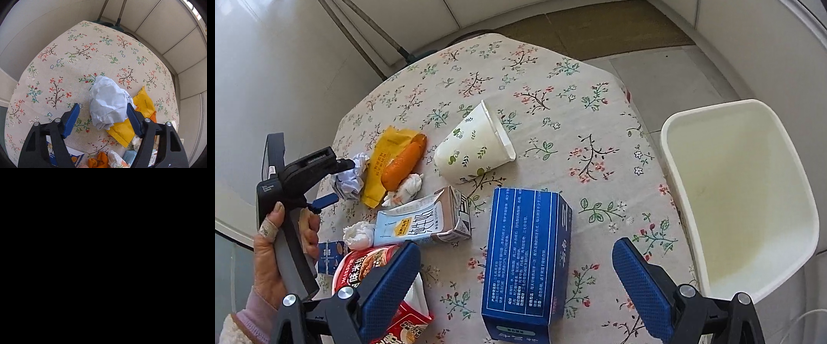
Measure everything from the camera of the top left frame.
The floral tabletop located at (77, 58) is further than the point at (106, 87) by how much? 6.2 cm behind.
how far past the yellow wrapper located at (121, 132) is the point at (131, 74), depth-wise Roughly 5.3 cm.
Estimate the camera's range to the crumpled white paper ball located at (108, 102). It's 9.3 cm away.
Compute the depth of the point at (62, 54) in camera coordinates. Close to 15.5 cm.
